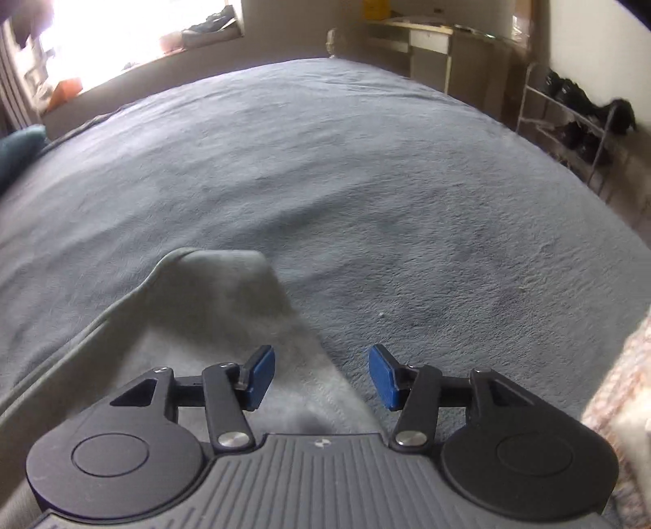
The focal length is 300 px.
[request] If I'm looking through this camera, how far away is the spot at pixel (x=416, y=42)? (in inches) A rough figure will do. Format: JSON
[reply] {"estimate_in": 42}
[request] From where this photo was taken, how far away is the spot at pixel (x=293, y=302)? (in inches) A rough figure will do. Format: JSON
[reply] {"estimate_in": 8}
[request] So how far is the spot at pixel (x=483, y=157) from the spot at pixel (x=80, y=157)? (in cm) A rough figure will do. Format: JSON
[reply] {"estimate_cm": 89}
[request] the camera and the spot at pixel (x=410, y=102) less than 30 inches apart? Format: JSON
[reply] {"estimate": true}
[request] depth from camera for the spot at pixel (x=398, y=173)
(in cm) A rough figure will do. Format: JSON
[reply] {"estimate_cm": 30}
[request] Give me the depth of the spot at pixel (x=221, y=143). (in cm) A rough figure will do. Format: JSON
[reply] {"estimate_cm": 41}
